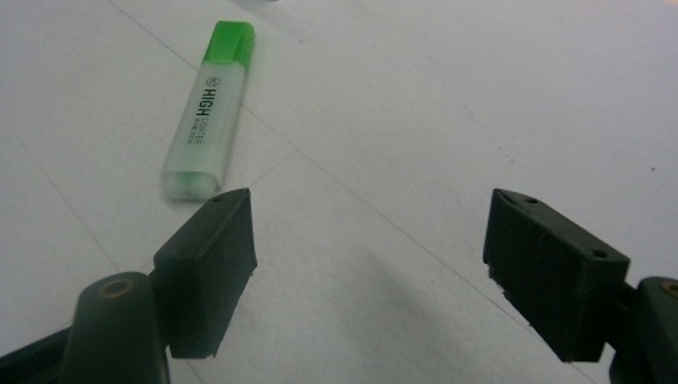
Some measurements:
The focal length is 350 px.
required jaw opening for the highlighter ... 25 mm
